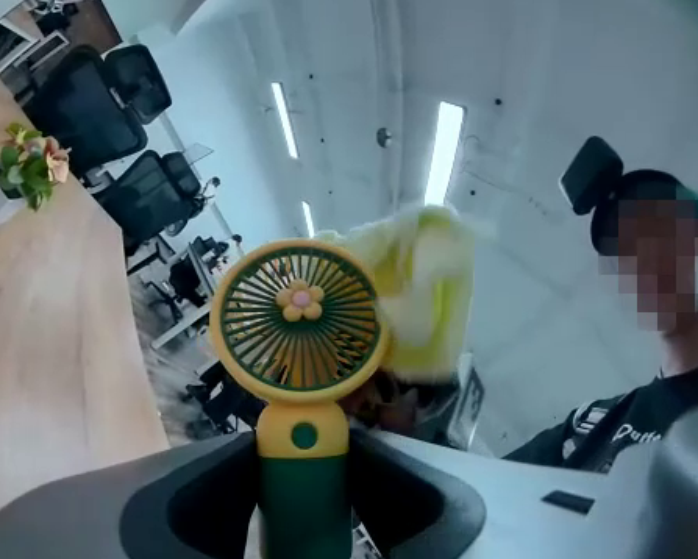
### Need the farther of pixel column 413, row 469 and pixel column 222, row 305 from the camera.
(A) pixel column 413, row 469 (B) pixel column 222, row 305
B

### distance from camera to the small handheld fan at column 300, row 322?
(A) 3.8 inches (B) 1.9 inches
A

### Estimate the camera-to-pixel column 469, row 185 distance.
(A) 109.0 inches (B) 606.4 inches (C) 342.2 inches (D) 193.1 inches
A

